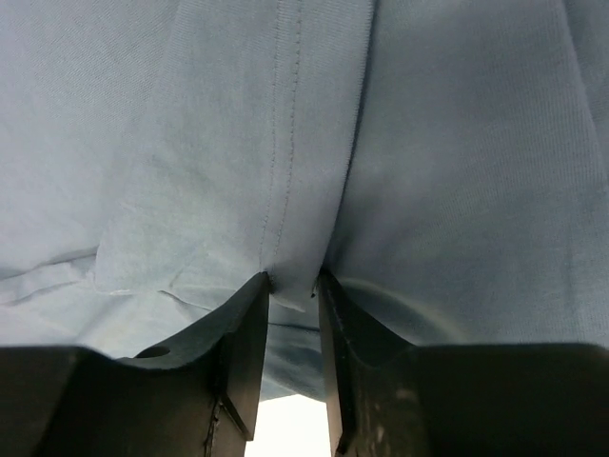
The sideways correction needed to align the end effector with the t-shirt @ <285, 114> is 1 millimetre left.
Counting only the direction the gripper points, the t-shirt @ <285, 114> is ahead of the jaw tips by 21 millimetres.
